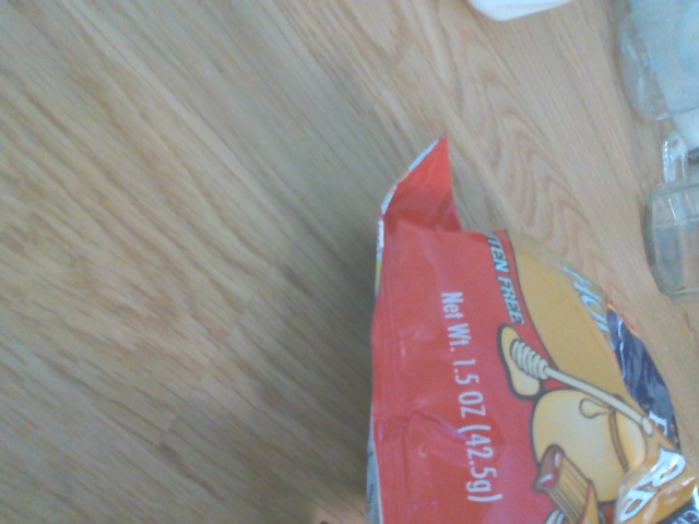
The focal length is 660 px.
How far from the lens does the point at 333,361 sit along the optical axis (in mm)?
161

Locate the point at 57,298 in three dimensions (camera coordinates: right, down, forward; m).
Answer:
(-0.049, 0.007, 0.111)

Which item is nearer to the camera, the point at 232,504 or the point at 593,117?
the point at 232,504

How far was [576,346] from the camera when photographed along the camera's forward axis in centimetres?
15.0

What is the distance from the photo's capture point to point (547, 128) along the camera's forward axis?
28.3cm

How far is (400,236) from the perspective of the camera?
150mm

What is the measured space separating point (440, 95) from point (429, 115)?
1.2 cm

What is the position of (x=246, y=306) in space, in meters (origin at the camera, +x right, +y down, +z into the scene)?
(-0.022, 0.011, 0.142)

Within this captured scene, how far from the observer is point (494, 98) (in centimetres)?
24.7

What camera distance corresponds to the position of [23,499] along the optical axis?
103 mm

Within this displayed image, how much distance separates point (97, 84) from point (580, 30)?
27.7 cm

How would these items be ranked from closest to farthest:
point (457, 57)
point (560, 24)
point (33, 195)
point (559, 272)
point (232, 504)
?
point (33, 195) → point (232, 504) → point (559, 272) → point (457, 57) → point (560, 24)

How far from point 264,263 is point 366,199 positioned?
4.2 cm

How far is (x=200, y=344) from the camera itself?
0.13 m

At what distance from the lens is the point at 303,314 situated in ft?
0.51

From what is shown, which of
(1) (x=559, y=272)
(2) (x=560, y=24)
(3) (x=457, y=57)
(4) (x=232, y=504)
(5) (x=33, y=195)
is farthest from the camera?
(2) (x=560, y=24)

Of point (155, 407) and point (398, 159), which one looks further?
point (398, 159)

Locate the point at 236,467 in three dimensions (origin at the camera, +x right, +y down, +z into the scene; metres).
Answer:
(-0.023, 0.043, 0.135)

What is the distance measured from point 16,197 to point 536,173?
0.674 feet

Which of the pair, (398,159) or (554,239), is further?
(554,239)

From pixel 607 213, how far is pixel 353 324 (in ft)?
0.67

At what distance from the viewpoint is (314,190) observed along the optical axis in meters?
0.16

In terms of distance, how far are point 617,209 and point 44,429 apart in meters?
0.30
